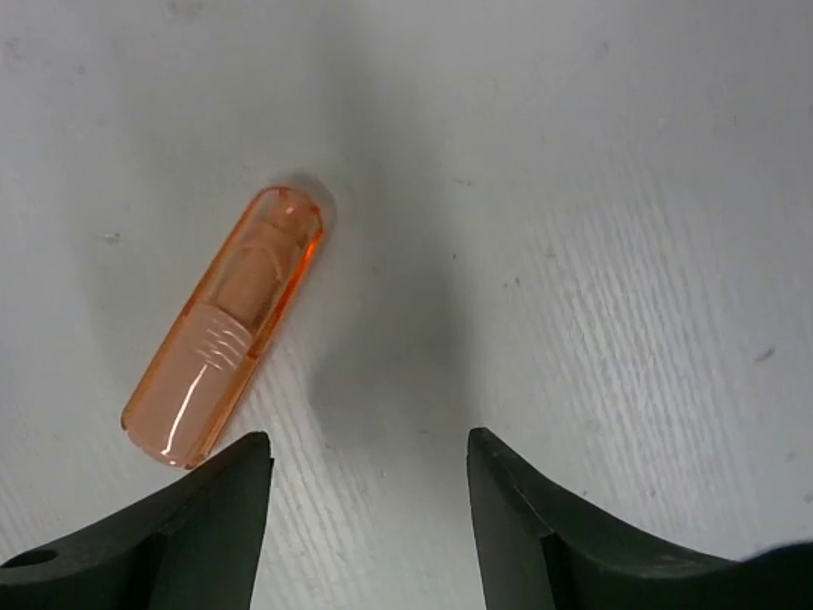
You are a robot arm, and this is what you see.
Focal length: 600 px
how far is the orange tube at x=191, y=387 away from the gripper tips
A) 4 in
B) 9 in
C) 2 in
C
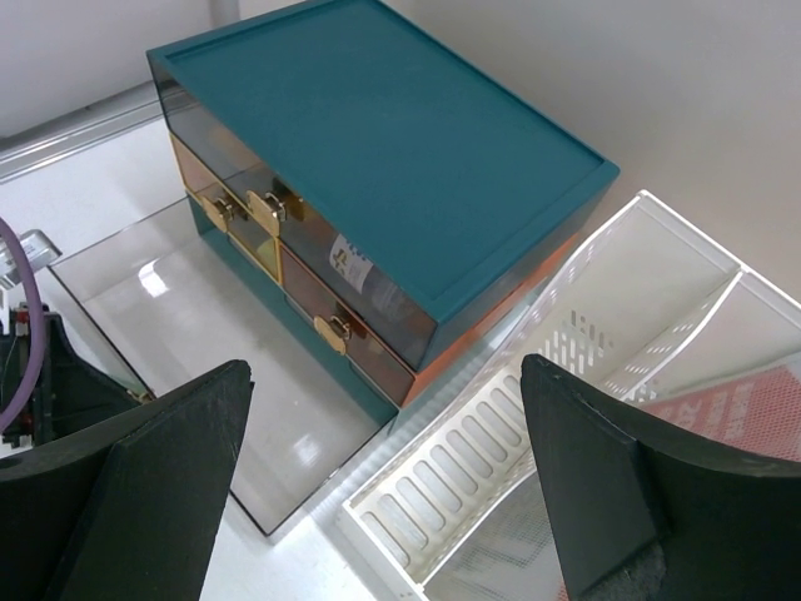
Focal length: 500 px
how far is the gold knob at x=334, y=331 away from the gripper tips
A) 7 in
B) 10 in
B
